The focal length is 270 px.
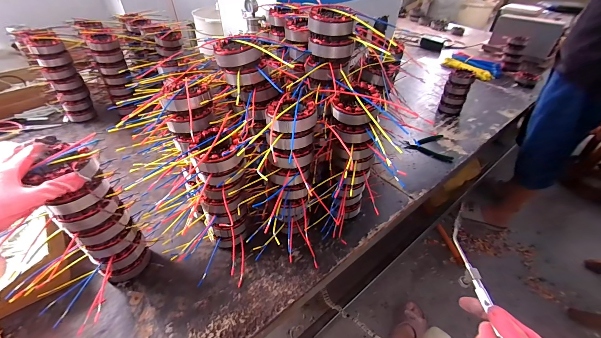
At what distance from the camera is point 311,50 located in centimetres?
51.9

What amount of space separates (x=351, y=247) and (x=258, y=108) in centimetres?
35.8

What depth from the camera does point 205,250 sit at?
23.03 inches

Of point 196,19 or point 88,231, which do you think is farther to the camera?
point 196,19

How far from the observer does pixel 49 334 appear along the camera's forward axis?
17.77 inches

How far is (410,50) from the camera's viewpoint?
5.210 ft

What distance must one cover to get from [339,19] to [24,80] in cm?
117.8

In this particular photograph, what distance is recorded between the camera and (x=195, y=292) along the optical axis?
516mm

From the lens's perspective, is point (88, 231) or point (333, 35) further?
point (333, 35)

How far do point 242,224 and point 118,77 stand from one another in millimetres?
727

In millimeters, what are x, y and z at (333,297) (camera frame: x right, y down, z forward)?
(119, 461, 969)

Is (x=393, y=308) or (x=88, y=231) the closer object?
(x=88, y=231)

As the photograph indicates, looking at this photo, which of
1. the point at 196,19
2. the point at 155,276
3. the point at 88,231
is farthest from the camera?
the point at 196,19

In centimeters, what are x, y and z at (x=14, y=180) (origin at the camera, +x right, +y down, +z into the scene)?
(-33.8, 1.3, 31.9)

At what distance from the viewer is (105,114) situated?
98.8 centimetres

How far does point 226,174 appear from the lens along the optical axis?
0.45 m

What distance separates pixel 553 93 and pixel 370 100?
2.667ft

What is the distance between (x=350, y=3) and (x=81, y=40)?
1.07 m

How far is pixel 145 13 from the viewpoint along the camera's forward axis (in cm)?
104.7

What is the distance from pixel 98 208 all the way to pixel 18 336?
0.26 meters

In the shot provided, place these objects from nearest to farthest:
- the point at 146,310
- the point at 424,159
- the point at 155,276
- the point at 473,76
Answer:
the point at 146,310, the point at 155,276, the point at 424,159, the point at 473,76

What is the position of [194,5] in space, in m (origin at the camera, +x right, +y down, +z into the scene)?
(-0.562, -0.868, 1.433)

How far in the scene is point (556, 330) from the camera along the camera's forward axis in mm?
963
